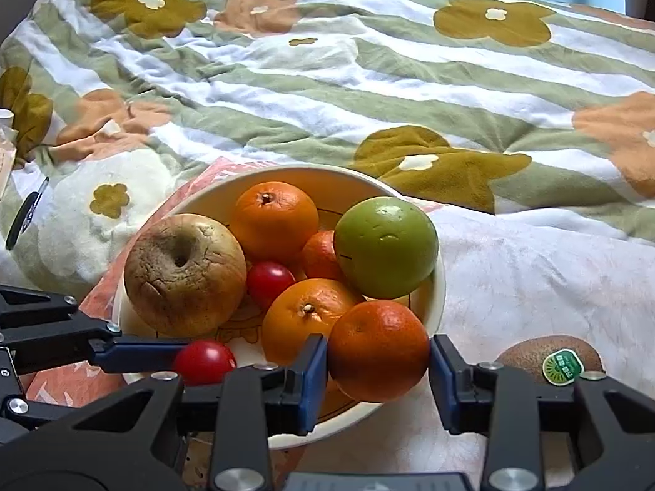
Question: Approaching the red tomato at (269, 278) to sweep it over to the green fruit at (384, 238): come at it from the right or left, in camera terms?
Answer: Left

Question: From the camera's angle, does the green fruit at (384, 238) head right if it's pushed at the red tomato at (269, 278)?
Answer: No

